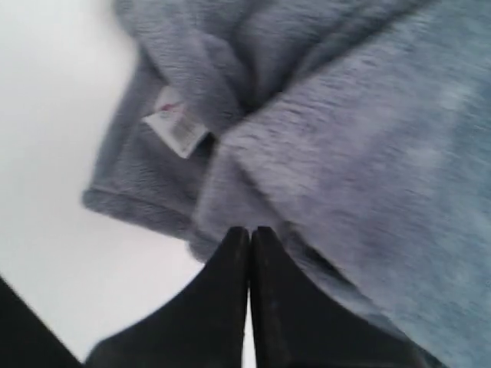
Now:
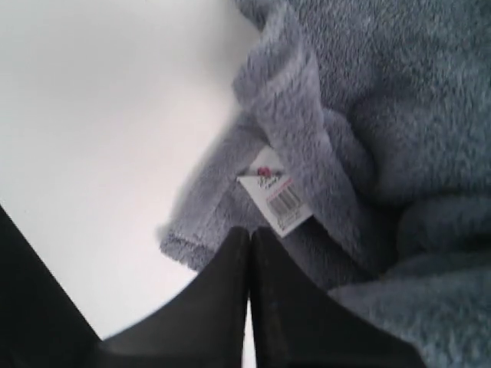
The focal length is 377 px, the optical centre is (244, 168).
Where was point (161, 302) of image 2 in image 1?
[91, 261]
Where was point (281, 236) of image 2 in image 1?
[184, 158]
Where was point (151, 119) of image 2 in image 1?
[58, 80]
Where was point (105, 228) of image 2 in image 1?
[27, 195]
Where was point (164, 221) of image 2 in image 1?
[83, 177]
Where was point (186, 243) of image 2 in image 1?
[105, 193]
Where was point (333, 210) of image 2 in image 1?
[219, 115]
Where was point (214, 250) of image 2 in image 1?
[133, 196]
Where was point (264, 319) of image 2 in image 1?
on the gripper
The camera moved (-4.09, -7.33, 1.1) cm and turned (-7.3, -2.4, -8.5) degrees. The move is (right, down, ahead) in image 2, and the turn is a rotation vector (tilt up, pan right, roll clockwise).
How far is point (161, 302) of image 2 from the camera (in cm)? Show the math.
In image 1: (91, 261)
Lens distortion: small
With the camera's turn undone = (91, 261) rotated by (7.3, 2.4, 8.5) degrees = (104, 189)
Disparity in y = 189 − 302 = -113 px
Pixels from centre = 189 − 168 = 21 px
Depth = (focal length × move down − pixels from centre × move ahead) / disparity = (377 × (-7.33) − 21 × 1.1) / (-113) = (-2763.41 − 23.1) / (-113) = -2786.51 / (-113) = 24.7 cm
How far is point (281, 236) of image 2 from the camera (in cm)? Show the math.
In image 1: (184, 158)
Lens distortion: small
With the camera's turn undone = (184, 158) rotated by (7.3, 2.4, 8.5) degrees = (205, 102)
Disparity in y = 102 − 236 = -134 px
Pixels from centre = 102 − 168 = -66 px
Depth = (focal length × move down − pixels from centre × move ahead) / disparity = (377 × (-7.33) − (-66) × 1.1) / (-134) = (-2763.41 − (-72.6)) / (-134) = -2690.81 / (-134) = 20.1 cm
